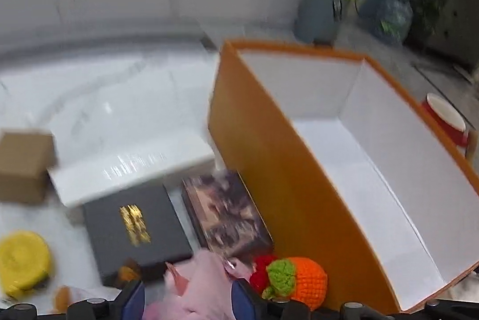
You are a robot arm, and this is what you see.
Would the brown cardboard box at pixel (16, 166) mostly fit inside a crop of the image's left half?
Answer:
Yes
Does dragging the brown cardboard box at pixel (16, 166) leftward take it away from the middle of the image?
Answer:
Yes
